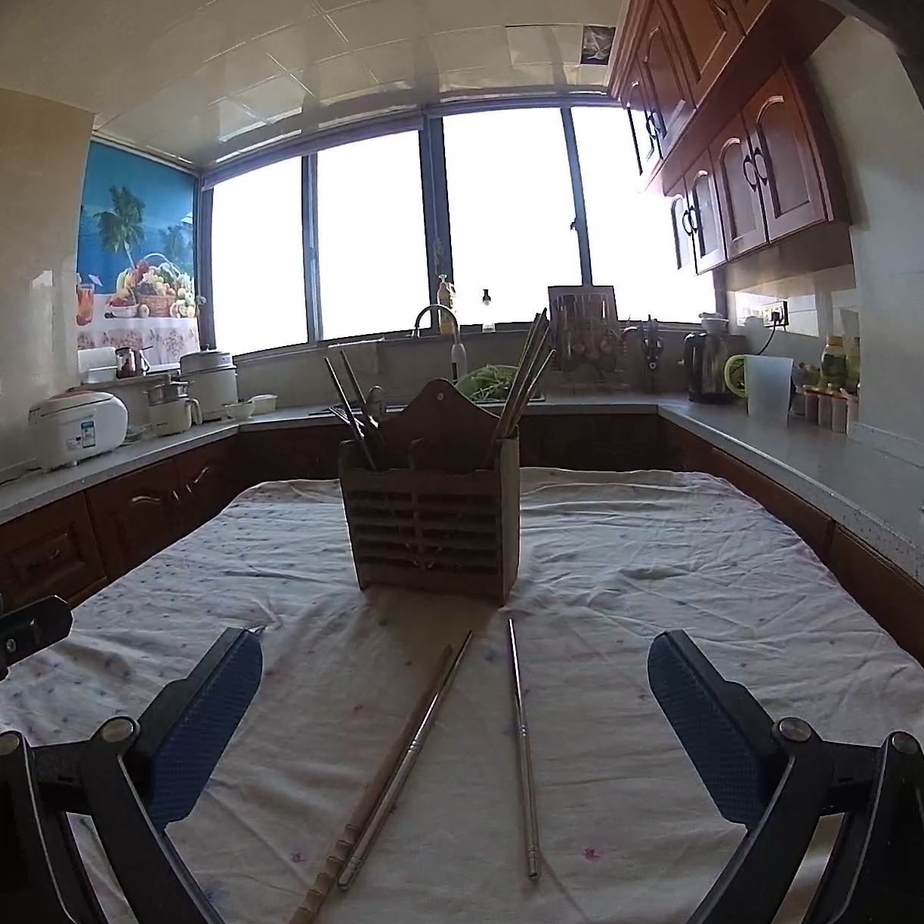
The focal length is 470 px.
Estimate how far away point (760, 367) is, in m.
0.899
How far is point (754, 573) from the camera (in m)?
0.376
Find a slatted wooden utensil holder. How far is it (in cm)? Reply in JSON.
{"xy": [431, 520], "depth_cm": 38.9}
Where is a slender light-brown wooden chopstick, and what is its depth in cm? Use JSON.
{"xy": [360, 817], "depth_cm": 18.7}
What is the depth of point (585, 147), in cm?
169.0
